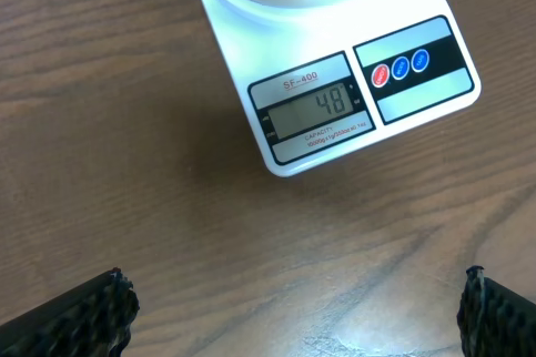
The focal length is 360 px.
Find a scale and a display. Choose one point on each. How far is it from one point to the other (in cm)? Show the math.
Scale: pixel (353, 68), depth ≈ 23.2 cm
Display: pixel (323, 104), depth ≈ 22.8 cm
Gap across the image ≈ 3.1 cm
Depth gap = 23.2 − 22.8 = 0.4 cm
Total distance = √(gap across the image² + depth gap²) = √(3.1² + 0.4²) = 3.1 cm
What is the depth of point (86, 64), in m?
0.242
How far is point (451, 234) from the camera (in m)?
0.233
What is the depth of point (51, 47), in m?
0.243
